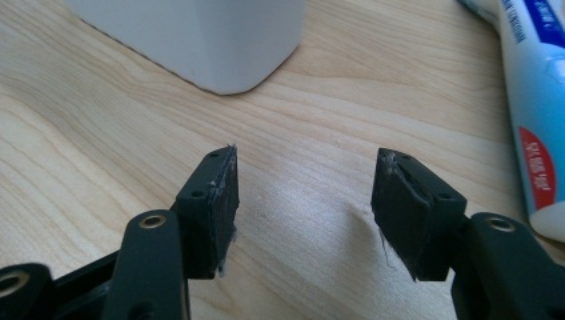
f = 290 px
The range from the camera to the surface at [53, 252] is 104 millimeters.
In this image, the depth of the surface at [112, 196] is roughly 115 millimeters.
Between the surface at [219, 286] and the surface at [425, 100], the nearer to the camera turns out to be the surface at [219, 286].
Seen from the camera, the surface at [249, 22] lies at a depth of 114 millimeters.
Seen from the camera, the surface at [68, 256] lies at a depth of 103 millimeters.
The real-world distance between the surface at [112, 196] and the surface at [311, 242] is approximately 81 millimeters.
